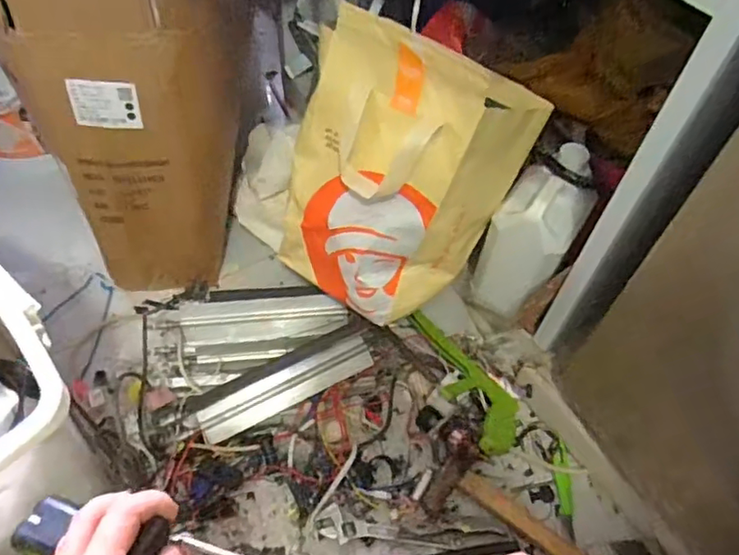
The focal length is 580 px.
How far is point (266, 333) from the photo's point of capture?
0.94m

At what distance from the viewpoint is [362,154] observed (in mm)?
716

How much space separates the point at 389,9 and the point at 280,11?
0.21 m

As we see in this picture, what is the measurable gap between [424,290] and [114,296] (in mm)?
528

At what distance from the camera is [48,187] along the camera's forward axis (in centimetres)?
111.8

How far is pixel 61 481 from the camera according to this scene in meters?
0.58

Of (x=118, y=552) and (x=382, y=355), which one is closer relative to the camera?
(x=118, y=552)

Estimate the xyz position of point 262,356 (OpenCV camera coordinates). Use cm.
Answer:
(-16.2, 12.0, 87.6)

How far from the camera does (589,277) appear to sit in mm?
685

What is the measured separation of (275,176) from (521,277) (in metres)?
0.48

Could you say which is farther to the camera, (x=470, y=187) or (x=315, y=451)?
(x=315, y=451)

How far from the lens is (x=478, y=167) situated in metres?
0.69

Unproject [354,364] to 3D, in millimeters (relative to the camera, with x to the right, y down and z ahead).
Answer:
(-23, 128, 862)

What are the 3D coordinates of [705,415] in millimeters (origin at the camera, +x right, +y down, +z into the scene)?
(321, 131, 565)

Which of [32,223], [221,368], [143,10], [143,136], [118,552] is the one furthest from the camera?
[32,223]

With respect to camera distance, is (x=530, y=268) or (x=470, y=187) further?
(x=530, y=268)

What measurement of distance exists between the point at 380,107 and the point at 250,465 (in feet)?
1.67

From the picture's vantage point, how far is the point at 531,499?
0.80m

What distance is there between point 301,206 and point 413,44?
266mm

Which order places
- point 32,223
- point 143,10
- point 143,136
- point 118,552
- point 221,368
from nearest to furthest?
point 118,552
point 143,10
point 143,136
point 221,368
point 32,223

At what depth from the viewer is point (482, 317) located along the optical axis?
0.95m

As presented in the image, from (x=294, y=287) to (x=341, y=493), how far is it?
0.37 metres

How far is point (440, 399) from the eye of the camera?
83.1cm
